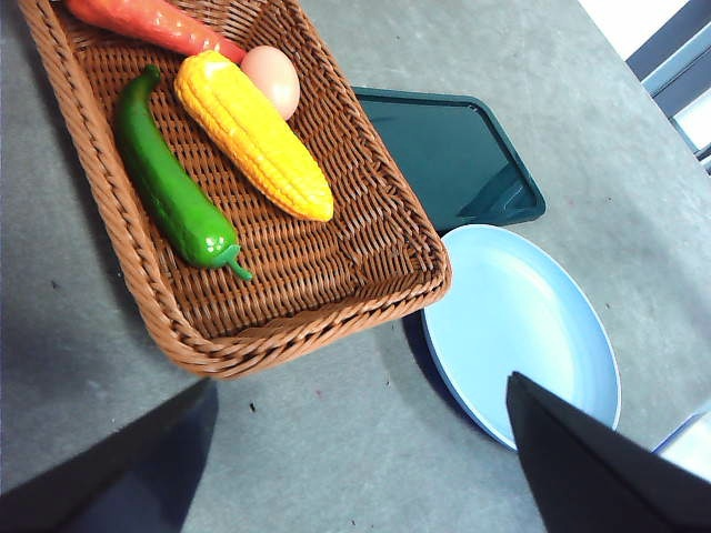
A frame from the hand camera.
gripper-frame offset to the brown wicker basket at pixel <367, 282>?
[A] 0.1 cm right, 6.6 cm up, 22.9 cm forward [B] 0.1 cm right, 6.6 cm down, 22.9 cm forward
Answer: [B]
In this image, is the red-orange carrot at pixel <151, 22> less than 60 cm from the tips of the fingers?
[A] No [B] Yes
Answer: [B]
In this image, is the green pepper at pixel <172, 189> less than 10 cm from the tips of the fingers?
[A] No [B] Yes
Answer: [A]
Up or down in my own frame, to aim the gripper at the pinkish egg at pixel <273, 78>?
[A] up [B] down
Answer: [A]
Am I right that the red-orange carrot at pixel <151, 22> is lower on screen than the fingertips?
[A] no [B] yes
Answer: [A]
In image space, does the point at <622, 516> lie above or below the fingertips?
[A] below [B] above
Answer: [A]
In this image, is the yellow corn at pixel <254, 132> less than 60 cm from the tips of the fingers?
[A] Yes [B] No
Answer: [A]
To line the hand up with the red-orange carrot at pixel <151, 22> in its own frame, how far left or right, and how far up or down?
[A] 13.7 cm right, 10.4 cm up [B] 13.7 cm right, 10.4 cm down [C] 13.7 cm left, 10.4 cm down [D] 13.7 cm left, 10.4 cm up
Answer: [D]
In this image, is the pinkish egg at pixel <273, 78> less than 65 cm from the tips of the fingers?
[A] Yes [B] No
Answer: [A]
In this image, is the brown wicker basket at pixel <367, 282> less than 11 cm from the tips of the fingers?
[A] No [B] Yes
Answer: [A]
